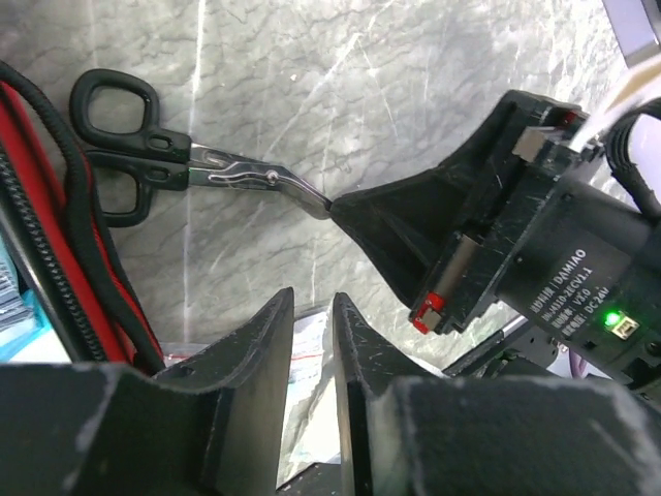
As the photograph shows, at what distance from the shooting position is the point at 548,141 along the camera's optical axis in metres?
0.120

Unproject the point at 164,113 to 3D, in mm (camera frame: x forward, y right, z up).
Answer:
(180, -74, 62)

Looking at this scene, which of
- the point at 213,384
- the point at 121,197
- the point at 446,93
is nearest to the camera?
the point at 213,384

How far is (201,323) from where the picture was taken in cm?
21.6

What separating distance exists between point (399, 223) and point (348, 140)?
0.070 meters

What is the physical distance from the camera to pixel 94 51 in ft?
0.526

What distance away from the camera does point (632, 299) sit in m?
0.129

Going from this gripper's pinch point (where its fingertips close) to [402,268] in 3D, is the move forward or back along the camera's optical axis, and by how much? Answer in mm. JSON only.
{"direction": "forward", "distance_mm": 52}

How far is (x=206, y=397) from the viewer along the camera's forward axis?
0.043 meters

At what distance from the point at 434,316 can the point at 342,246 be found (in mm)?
97

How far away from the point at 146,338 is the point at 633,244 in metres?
0.171

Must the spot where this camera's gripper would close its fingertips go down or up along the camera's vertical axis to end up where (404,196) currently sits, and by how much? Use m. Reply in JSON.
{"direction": "up", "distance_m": 0.043}

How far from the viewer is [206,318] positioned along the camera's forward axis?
21.6 cm

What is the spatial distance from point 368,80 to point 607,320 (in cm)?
17.2

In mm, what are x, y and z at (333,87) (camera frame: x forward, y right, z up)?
(221, 2, 90)

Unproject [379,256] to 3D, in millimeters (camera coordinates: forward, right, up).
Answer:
(207, 26, -3)

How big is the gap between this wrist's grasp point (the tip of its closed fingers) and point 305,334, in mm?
101

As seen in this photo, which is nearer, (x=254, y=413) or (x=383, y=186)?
(x=254, y=413)

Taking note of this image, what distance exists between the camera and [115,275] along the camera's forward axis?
0.488 ft

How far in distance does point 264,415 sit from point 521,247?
0.369ft

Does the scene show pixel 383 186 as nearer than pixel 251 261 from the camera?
Yes

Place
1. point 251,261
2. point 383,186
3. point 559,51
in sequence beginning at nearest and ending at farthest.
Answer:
1. point 383,186
2. point 251,261
3. point 559,51

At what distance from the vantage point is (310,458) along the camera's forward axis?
28.5 centimetres

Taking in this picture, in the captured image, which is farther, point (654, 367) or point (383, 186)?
point (383, 186)

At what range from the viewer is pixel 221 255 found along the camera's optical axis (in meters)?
0.212

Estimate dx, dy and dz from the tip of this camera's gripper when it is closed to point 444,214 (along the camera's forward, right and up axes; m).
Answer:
(0.027, 0.056, 0.033)

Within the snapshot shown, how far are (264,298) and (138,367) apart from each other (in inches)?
3.68
